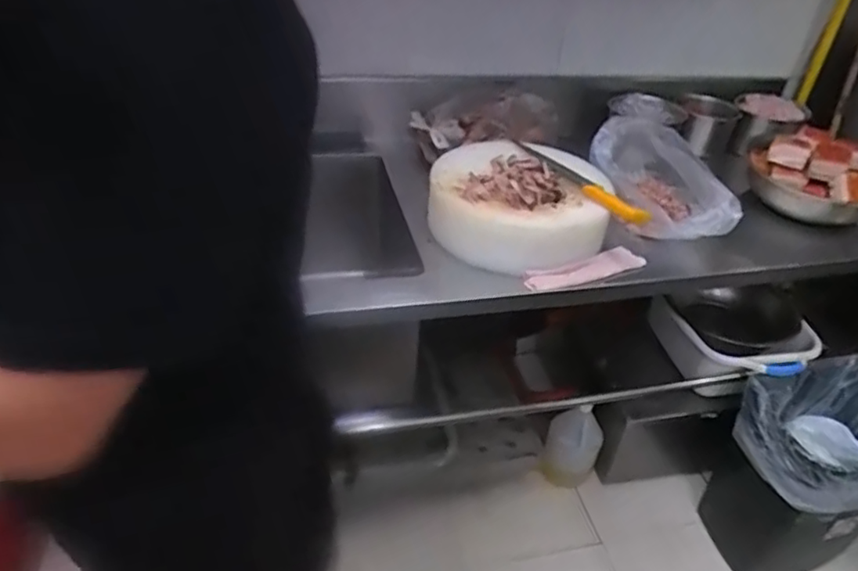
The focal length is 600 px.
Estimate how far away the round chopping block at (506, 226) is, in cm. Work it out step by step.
Edges: (426, 216), (611, 216)
True size ≈ 35.9 cm
Apparent size = 611 - 426 = 185 px
Depth = focal length · true size / apparent size = 600 · 35.9 / 185 = 116.4 cm
